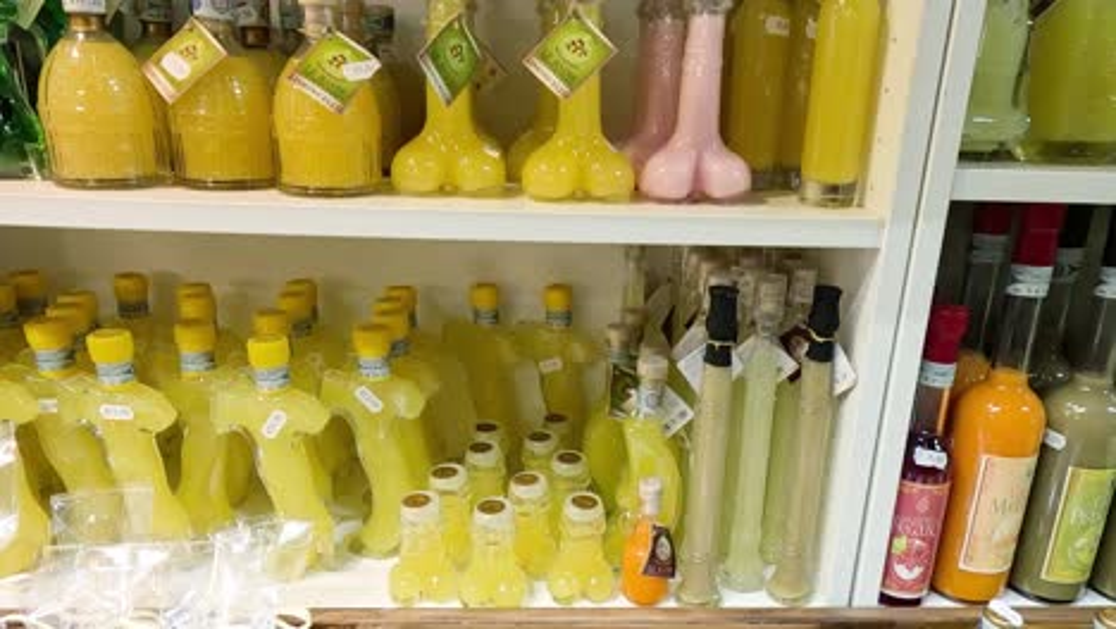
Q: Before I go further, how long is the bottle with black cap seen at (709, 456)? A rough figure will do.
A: 26 centimetres
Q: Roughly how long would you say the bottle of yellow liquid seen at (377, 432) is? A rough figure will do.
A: 19 centimetres
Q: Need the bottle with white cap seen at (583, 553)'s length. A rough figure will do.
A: 9 centimetres
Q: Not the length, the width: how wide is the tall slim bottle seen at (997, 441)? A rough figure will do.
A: 6 centimetres
